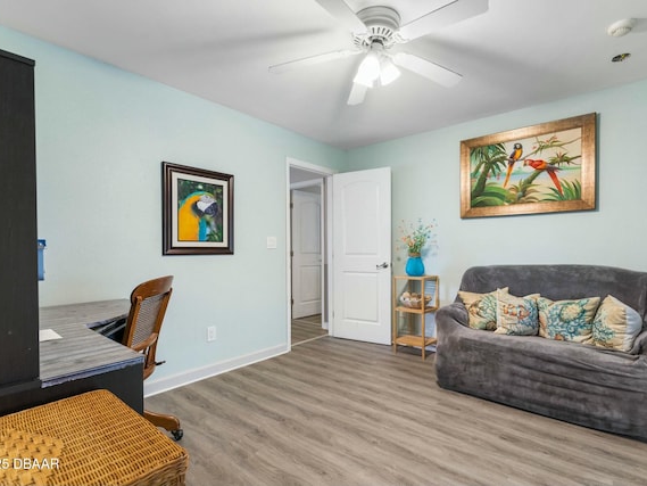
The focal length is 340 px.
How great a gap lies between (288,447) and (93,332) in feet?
3.88

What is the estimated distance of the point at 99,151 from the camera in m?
2.40

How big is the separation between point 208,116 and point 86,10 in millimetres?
1198

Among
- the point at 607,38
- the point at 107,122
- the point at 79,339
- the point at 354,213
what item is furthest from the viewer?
the point at 354,213

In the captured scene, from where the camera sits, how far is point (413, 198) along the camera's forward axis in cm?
396

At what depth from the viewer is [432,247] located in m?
3.79

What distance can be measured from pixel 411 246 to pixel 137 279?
102 inches

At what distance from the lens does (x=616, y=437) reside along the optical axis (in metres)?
1.98

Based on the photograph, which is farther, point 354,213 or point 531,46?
point 354,213

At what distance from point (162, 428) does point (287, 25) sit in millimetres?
2490

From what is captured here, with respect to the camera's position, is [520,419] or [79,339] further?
[520,419]

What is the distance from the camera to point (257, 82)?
2676 mm

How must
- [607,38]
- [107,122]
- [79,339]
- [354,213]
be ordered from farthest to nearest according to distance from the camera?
[354,213]
[107,122]
[607,38]
[79,339]

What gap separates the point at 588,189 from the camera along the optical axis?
285 cm

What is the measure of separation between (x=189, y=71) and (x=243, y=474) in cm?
259

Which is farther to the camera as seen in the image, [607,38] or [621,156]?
[621,156]

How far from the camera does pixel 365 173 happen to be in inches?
161

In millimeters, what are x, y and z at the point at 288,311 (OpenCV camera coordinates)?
(-381, 747, 3764)

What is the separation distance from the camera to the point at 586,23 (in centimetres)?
192

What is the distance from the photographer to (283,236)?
3718 millimetres

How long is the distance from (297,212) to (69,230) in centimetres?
358

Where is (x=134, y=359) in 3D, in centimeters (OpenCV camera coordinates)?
(-61, 38, 112)

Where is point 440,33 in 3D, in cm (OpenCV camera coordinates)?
(70, -125, 203)
